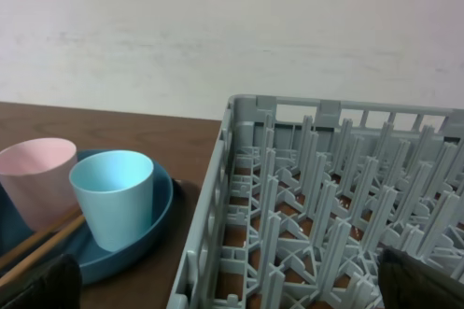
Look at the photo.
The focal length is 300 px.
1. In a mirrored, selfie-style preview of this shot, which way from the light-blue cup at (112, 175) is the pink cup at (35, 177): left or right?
right
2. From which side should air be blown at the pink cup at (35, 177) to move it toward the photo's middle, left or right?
left
